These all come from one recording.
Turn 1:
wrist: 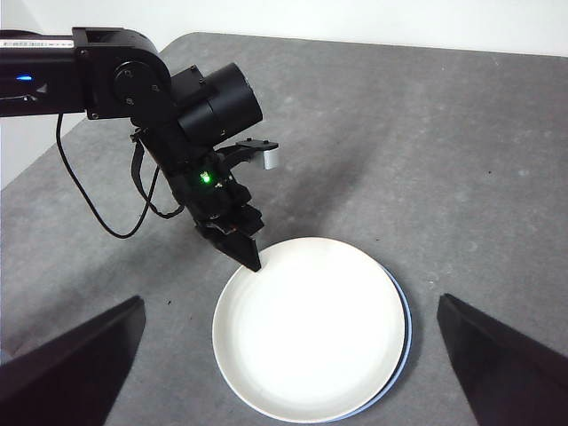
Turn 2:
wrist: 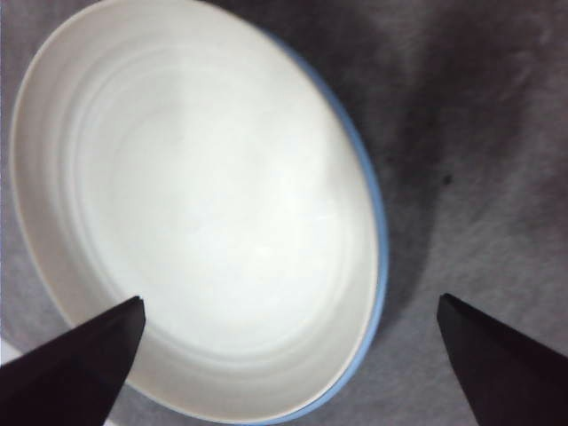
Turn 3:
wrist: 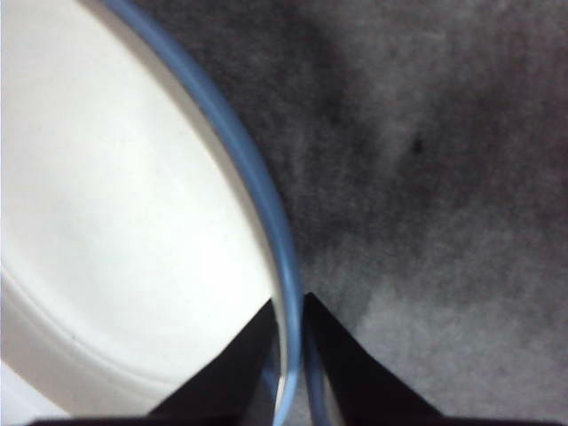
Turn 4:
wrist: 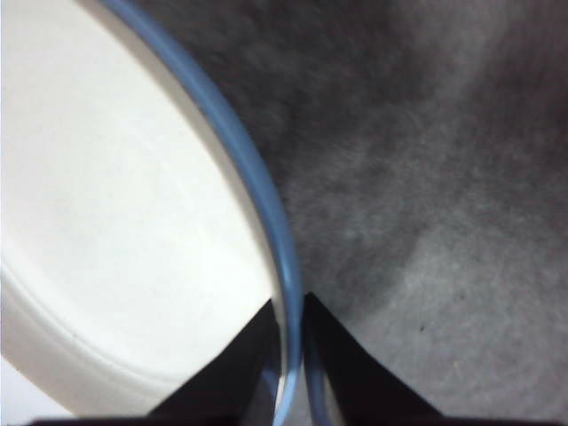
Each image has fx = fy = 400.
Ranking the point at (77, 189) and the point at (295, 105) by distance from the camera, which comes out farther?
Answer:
The point at (77, 189)
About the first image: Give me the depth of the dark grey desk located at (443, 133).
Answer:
Approximately 60 centimeters
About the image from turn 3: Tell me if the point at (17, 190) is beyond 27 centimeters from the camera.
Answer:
No
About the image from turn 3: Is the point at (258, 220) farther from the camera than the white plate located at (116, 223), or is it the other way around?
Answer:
The white plate located at (116, 223)
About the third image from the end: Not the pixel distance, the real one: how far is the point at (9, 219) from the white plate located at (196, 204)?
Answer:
Approximately 20 centimeters
